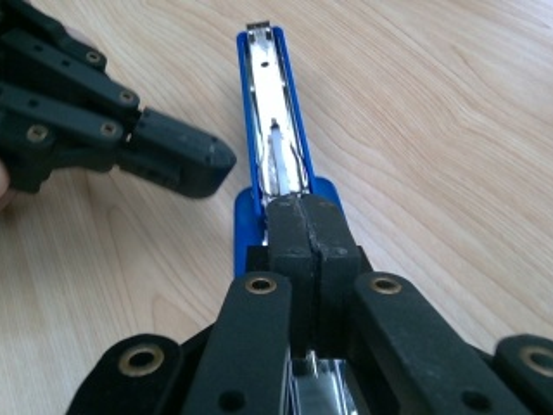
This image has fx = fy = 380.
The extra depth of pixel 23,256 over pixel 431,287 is 2.6 cm.
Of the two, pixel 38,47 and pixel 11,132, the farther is pixel 38,47.
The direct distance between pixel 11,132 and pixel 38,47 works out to 4.2 cm.
